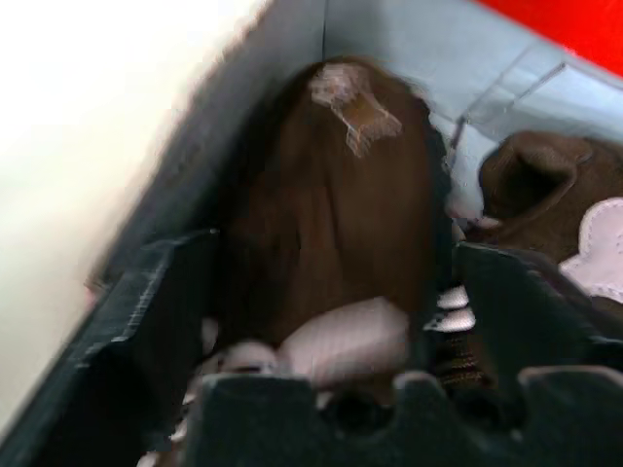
### Find any dark brown soft shoes. Give the pixel, then the depth in mm. Answer in JSON.
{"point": [330, 214], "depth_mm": 111}

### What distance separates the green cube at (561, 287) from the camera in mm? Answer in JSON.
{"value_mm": null}

